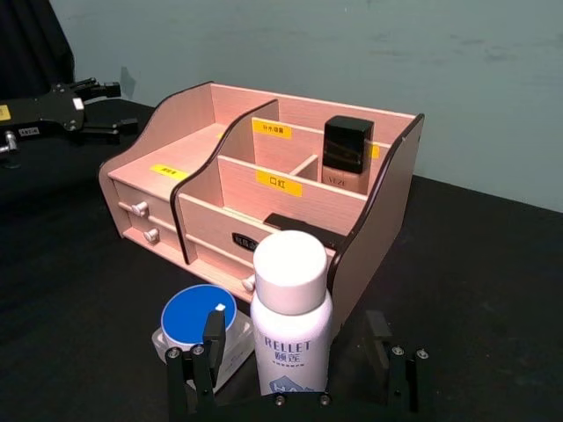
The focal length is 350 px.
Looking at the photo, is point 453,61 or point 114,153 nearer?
point 453,61

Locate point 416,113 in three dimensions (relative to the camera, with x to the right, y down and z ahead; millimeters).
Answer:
(190, -135, 478)

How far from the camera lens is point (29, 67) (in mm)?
870

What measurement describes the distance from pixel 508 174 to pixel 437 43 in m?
0.19

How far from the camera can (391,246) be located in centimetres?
38.1

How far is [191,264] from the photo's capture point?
1.181 ft

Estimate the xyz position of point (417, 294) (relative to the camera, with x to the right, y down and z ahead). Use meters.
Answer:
(0.129, 0.079, 0.323)

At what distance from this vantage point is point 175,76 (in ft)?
2.40

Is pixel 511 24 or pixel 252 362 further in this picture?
pixel 511 24

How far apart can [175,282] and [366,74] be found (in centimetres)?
38.1

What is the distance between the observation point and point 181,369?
13.0 centimetres

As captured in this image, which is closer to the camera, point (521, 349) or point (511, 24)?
point (521, 349)

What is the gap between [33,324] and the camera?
31.1 cm

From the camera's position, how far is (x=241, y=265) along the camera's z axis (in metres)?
0.32

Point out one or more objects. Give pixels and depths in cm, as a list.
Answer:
- facial cleanser [292,338]: 16.4 cm
- tiered storage box [230,186]: 35.5 cm

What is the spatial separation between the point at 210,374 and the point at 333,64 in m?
0.49

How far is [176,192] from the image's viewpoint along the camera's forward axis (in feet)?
1.02

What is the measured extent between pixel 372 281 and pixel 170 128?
29.2cm
